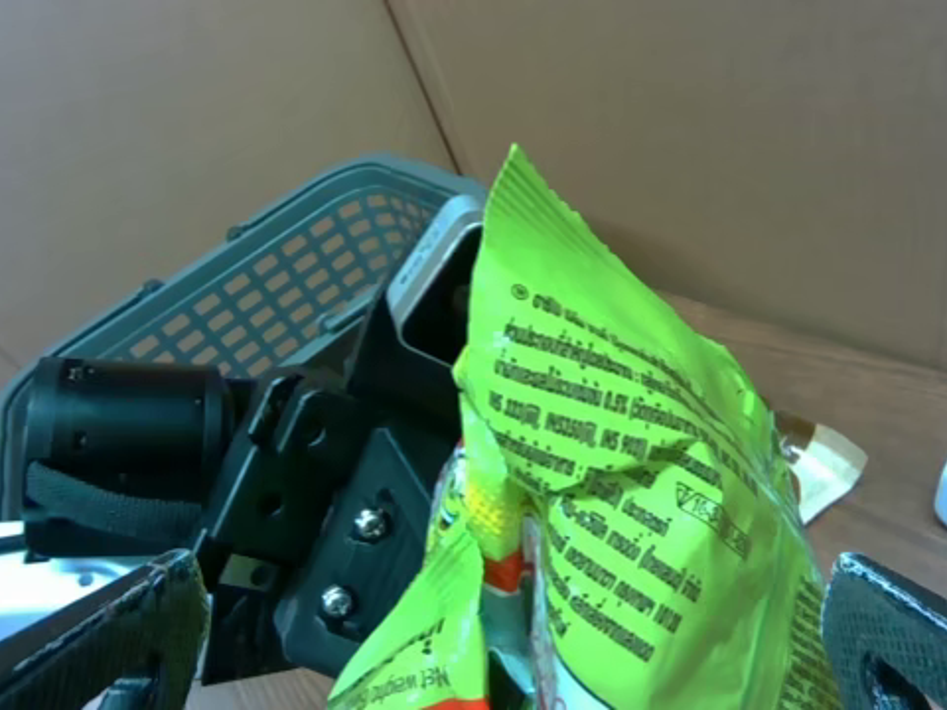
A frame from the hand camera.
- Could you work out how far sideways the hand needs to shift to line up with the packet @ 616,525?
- Measured left/right from the fingertips, the packet @ 616,525 sits 15 millimeters right.
